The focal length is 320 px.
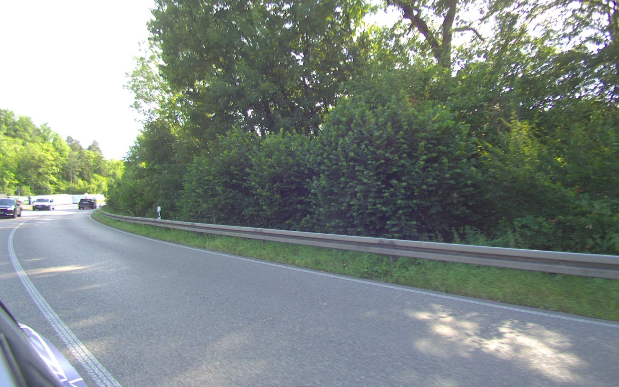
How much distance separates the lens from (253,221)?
1260cm

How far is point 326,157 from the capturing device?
9.26 metres

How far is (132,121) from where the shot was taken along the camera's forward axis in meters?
34.7

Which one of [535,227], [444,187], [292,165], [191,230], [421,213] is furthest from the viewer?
[191,230]

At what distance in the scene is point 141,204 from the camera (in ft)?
73.5

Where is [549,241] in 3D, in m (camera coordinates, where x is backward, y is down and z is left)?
(-6.74, 1.00, -5.14)

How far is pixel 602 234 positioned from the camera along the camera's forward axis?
6515mm

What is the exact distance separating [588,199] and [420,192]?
3.23 meters

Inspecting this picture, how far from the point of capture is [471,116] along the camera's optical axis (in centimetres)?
1146

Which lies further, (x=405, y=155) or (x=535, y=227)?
(x=405, y=155)

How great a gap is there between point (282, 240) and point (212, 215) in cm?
540

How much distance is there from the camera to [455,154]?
8.24 meters

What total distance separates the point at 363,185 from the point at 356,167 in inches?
29.6

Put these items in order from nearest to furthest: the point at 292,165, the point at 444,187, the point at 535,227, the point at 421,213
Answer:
1. the point at 535,227
2. the point at 444,187
3. the point at 421,213
4. the point at 292,165

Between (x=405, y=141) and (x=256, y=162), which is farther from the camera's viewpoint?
(x=256, y=162)

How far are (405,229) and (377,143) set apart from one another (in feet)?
7.43

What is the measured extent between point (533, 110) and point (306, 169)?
329 inches

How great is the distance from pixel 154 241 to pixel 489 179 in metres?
11.5

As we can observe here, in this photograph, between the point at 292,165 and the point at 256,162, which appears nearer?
the point at 292,165

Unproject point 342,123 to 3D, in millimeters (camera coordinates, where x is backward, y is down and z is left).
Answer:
(-9667, -2012, -1146)

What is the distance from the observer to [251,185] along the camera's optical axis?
12.4 meters

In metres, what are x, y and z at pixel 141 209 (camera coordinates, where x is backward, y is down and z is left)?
(-21.85, 1.09, 11.11)

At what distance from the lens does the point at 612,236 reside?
20.6 feet
